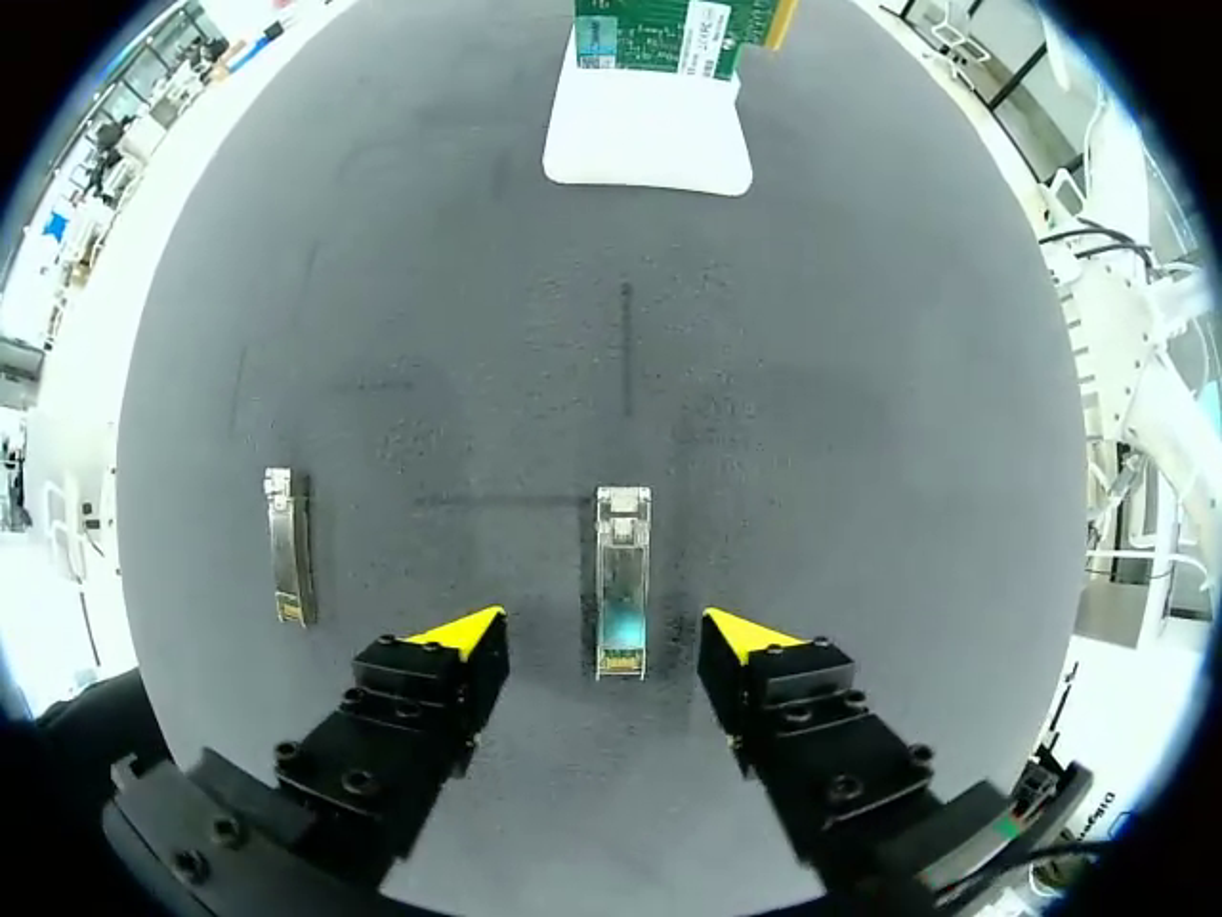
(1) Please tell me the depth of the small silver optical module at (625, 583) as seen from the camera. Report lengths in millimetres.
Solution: 112 millimetres
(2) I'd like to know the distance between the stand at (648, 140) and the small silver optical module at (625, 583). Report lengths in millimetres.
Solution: 162 millimetres
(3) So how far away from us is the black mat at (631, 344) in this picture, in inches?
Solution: 4.7 inches
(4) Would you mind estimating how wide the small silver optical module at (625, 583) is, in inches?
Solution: 0.6 inches
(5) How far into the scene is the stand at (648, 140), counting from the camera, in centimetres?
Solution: 12.0 centimetres
